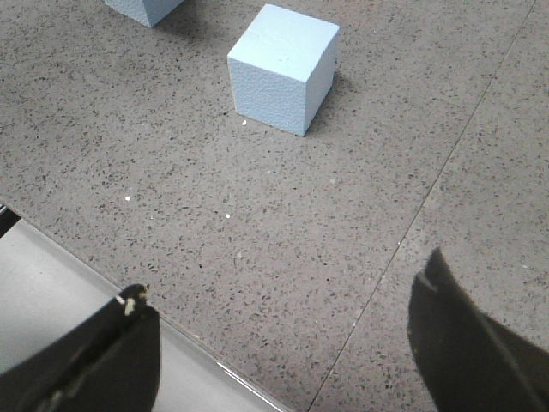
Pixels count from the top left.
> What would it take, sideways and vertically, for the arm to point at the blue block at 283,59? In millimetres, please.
Right by 3 millimetres, then up by 57 millimetres
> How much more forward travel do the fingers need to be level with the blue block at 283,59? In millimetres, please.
199 millimetres
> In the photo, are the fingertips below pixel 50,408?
No
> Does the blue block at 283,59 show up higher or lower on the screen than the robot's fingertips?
Higher
